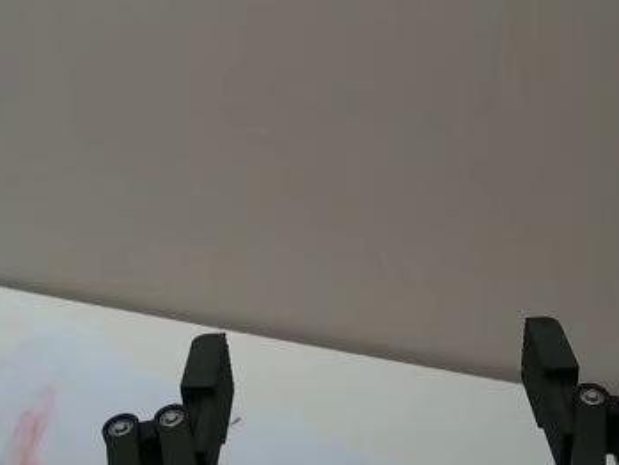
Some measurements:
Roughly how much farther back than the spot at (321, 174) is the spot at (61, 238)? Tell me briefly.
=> by 9.3 centimetres
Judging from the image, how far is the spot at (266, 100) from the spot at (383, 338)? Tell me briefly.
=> Best guess: 17.4 centimetres.
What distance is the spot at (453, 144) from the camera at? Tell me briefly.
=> About 37.8 centimetres from the camera.
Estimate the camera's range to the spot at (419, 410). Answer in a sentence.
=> It's 42.1 centimetres away.
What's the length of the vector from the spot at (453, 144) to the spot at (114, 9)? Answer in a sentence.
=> They're about 20.8 centimetres apart.
